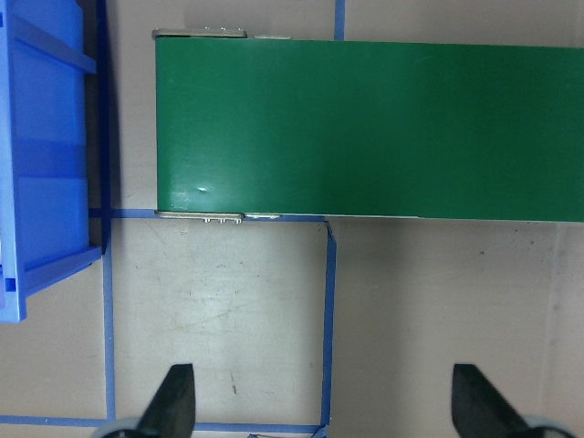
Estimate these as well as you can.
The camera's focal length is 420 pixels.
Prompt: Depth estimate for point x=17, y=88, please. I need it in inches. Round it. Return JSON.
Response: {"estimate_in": 13}

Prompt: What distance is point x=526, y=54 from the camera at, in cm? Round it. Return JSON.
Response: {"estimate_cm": 36}

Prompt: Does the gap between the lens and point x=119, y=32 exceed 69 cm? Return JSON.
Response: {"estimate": false}

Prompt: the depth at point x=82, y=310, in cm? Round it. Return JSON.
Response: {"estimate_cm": 46}

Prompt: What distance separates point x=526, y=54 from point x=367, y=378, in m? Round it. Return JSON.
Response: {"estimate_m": 0.36}

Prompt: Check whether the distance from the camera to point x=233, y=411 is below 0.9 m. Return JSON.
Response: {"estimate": true}

